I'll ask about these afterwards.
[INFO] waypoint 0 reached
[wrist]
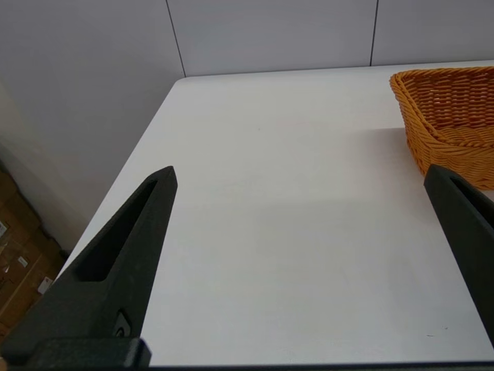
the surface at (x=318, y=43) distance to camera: 66.4 cm.
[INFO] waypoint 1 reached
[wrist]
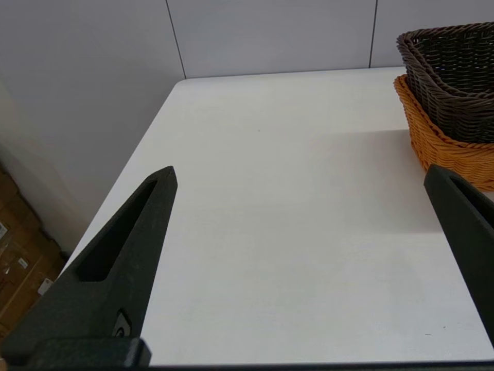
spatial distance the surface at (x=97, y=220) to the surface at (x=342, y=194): 30.1 cm.
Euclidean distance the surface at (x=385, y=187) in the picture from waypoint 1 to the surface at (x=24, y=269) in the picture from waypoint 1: 123.3 cm.
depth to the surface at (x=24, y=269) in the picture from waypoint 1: 118.1 cm.
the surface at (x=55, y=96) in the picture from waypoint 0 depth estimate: 83.2 cm.
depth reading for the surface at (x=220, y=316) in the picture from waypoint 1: 30.2 cm.
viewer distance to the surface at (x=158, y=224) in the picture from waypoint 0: 10.5 cm.
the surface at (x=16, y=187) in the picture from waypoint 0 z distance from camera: 116.0 cm.
